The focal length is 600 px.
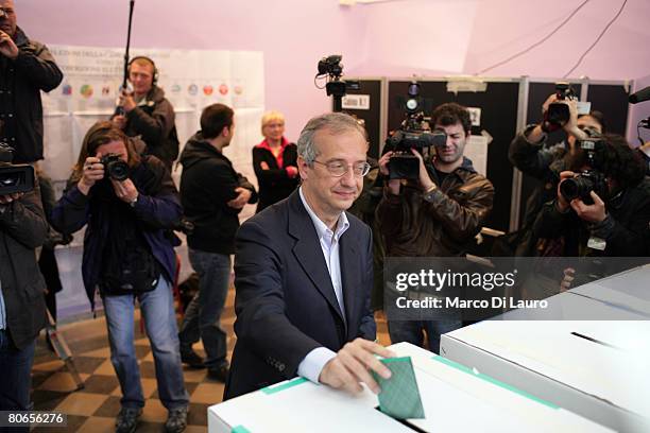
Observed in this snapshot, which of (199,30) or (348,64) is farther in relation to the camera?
(348,64)

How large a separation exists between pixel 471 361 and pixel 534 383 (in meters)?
0.14

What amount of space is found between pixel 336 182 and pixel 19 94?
7.93ft

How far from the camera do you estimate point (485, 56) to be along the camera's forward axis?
5.04 meters

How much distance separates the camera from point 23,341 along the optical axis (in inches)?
90.6

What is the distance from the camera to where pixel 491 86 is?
3.79 meters

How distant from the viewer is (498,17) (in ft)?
16.0

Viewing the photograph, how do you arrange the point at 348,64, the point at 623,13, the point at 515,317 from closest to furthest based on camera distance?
the point at 515,317 < the point at 623,13 < the point at 348,64

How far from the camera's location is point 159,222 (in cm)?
265

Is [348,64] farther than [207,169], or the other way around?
[348,64]

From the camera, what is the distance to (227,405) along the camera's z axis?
94cm

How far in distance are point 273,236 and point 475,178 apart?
1.43m

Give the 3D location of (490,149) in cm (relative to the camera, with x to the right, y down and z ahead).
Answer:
(106, -43, 384)

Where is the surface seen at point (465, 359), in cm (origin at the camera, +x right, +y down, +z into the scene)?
(28, 29, 121)

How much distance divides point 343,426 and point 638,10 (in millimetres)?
3948

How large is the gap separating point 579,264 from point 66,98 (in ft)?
11.0

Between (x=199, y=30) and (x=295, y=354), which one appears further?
(x=199, y=30)

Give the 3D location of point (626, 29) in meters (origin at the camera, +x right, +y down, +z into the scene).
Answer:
(2.02, -1.26, 4.02)

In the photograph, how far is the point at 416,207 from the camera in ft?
8.64

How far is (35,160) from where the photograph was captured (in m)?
3.33

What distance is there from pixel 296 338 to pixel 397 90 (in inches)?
138

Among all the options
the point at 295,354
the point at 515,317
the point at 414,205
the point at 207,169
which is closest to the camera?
the point at 295,354

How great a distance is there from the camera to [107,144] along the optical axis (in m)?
2.62
